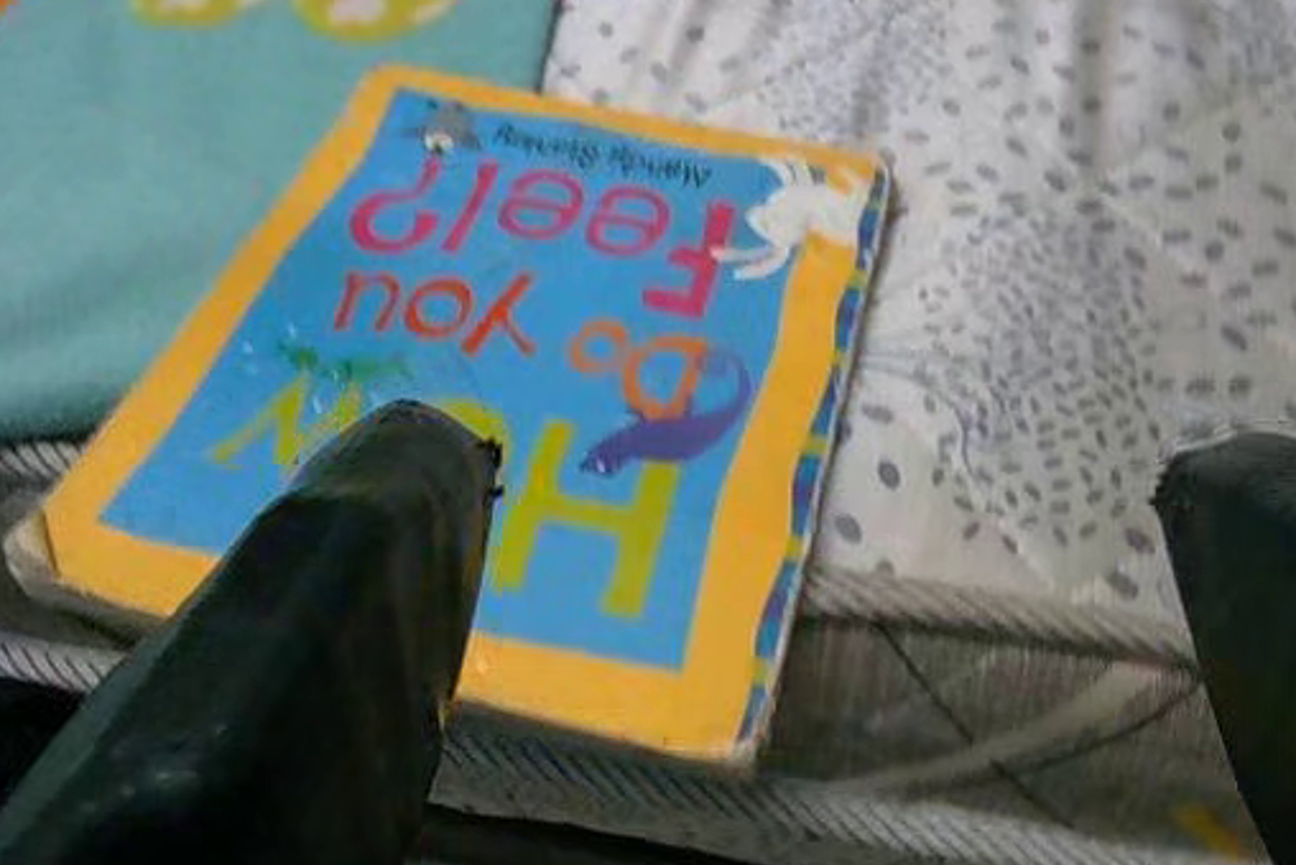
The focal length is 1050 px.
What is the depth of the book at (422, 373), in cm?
26.3
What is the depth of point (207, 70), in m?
0.33
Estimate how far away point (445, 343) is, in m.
0.26
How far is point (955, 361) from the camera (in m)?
0.27
